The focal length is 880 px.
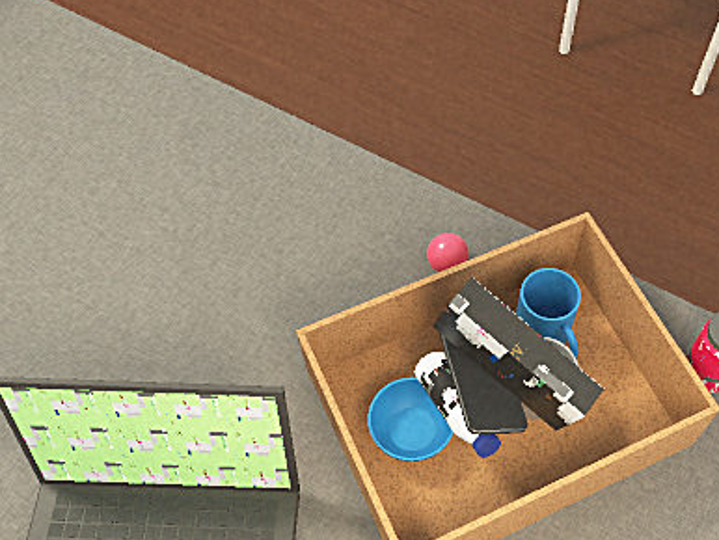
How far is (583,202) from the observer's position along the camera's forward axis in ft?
7.06

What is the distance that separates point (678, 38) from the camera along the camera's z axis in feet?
7.91

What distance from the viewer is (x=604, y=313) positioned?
45.45 inches

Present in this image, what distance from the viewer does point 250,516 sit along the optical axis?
3.423 ft

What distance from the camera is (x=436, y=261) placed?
1173mm

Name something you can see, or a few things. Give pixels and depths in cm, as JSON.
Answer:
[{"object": "bowl", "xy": [406, 421], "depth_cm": 109.6}, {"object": "ball", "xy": [447, 252], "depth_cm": 116.5}, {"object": "box", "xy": [516, 356], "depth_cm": 92.5}, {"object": "mug", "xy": [550, 302], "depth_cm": 115.2}]

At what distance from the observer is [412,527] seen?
103.1cm

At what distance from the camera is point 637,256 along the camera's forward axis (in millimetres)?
2061

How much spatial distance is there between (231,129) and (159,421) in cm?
54.0

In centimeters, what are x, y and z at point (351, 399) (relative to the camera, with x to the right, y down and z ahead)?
(-1.0, 16.6, 112.1)

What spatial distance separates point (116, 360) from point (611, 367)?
0.65 m

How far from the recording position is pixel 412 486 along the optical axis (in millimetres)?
1057

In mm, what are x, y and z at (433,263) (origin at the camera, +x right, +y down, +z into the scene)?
(100, -9, 1180)
